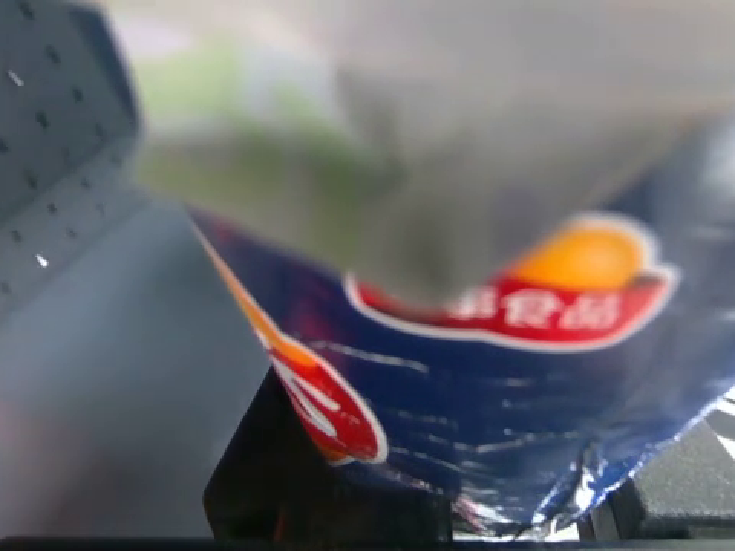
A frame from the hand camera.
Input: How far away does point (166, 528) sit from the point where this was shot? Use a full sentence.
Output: The z-distance from the camera to point (166, 528) is 0.257m.
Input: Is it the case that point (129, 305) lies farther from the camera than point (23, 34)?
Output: Yep.
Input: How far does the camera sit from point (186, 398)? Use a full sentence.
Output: Relative to the camera, point (186, 398) sits at a depth of 0.296m.
